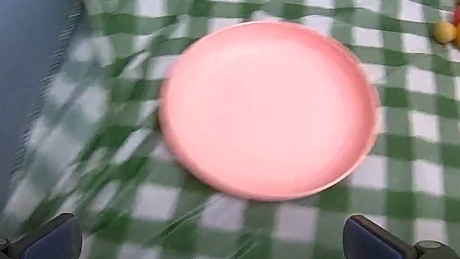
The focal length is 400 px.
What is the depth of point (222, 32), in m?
0.409
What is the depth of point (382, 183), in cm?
33.6
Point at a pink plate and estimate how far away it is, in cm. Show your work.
Position in the image: (268, 109)
Endpoints: (160, 111), (378, 111)
Size in the image = 378 - 160 = 218 px
Physical size ≈ 20.0 cm
Depth = focal length * physical size / size in the image = 400 * 20.0 / 218 = 36.7 cm
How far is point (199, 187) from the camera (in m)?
0.343
